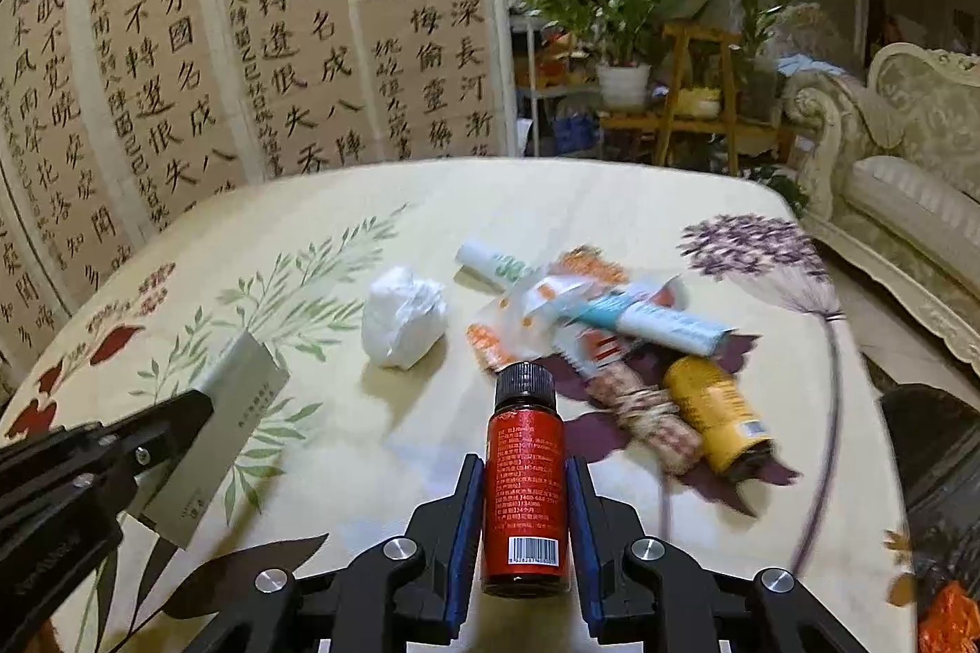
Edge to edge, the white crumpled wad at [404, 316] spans 4.1 centimetres.
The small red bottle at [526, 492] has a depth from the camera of 10.6 centimetres.
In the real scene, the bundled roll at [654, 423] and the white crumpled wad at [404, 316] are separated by 11.6 centimetres, point to point.
